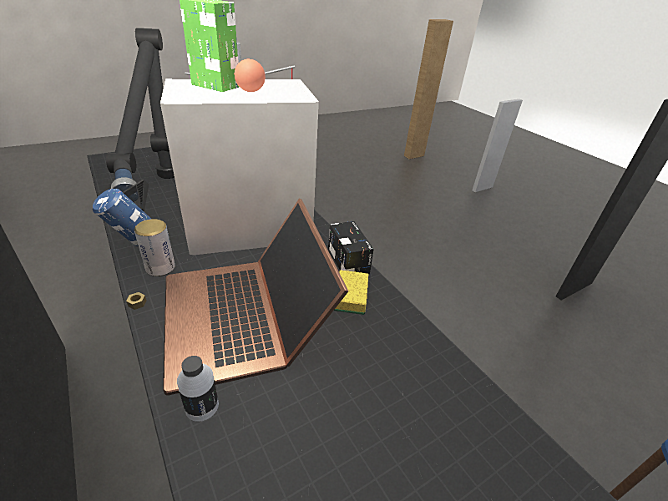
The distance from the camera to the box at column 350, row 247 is 921 mm.
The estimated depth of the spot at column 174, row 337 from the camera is 756 mm.
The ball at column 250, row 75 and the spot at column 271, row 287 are 457 mm apart.
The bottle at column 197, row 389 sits 591 mm from the camera.
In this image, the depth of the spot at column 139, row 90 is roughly 1122 mm.
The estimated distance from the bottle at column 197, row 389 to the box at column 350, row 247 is 467 mm.
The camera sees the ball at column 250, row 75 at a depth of 824 mm.
